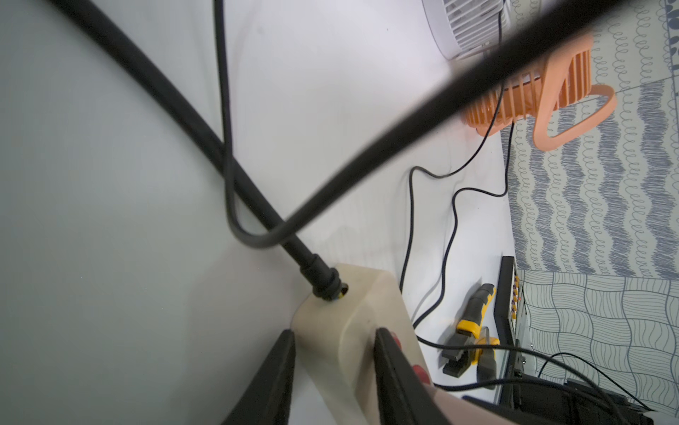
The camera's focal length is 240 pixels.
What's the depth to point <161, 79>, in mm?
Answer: 67 mm
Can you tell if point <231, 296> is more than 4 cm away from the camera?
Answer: Yes
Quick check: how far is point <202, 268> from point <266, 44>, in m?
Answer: 0.088 m
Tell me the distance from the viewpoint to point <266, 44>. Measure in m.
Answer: 0.101 m
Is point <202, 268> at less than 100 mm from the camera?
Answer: Yes
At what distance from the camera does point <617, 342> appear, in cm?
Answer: 52.6 cm
